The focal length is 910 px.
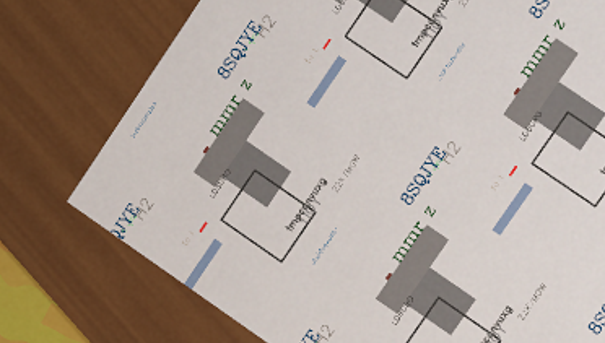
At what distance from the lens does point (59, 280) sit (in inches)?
15.84

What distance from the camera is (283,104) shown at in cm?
38.3

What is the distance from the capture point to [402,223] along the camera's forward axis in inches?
14.98

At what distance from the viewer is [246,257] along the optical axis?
39.0 cm

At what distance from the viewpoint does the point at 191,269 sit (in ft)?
1.292
